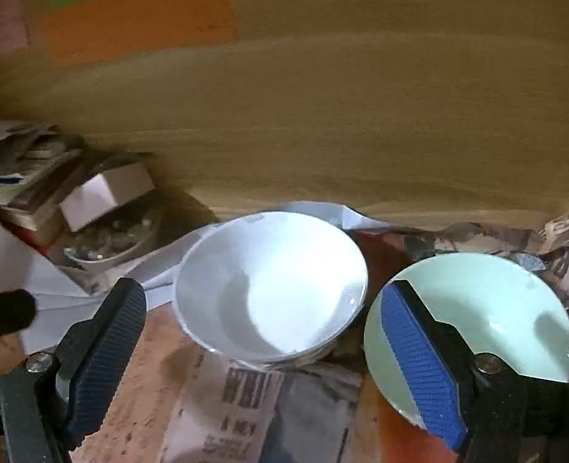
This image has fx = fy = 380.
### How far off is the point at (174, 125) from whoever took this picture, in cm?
34 centimetres.

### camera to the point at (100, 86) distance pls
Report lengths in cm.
33 centimetres.

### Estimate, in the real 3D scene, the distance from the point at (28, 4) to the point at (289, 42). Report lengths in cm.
28 centimetres.

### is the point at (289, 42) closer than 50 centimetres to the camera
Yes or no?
Yes.

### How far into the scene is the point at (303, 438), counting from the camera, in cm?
23 centimetres.

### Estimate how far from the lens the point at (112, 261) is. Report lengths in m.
0.33 metres.

